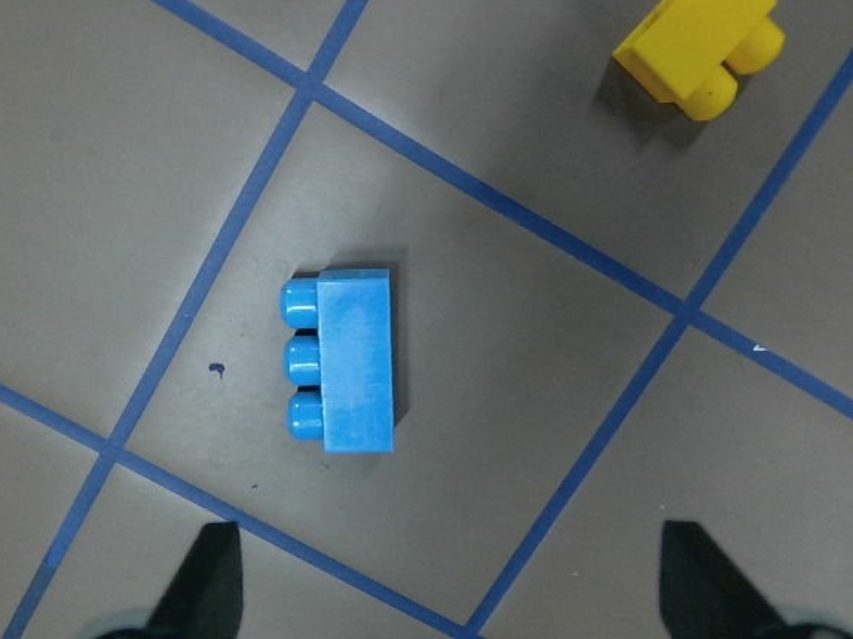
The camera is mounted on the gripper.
Only counting the approach direction, the blue block located at <341, 357> is forward of the fingertip plane by 19.6 cm.
Only counting the approach direction, the yellow block located at <714, 21> is forward of the fingertip plane by 18.4 cm.
The lateral move that lines the hand up with the blue block located at <341, 357> is 4.6 cm left.
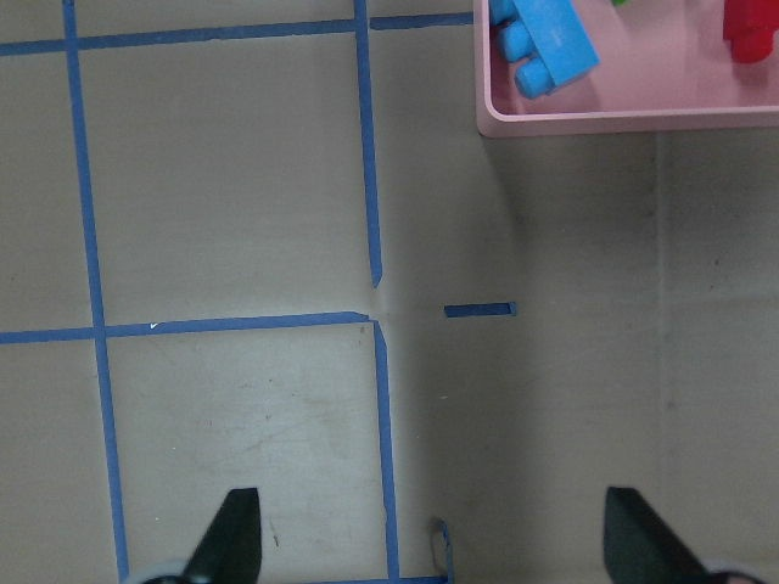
Only counting the approach direction, the blue block located at <544, 33> is forward of the fingertip plane by 29.3 cm.
Only counting the approach direction, the pink box located at <666, 73> is forward of the fingertip plane by 32.5 cm.
The lateral move that lines the hand up with the blue block located at <544, 33> is 10.0 cm right.
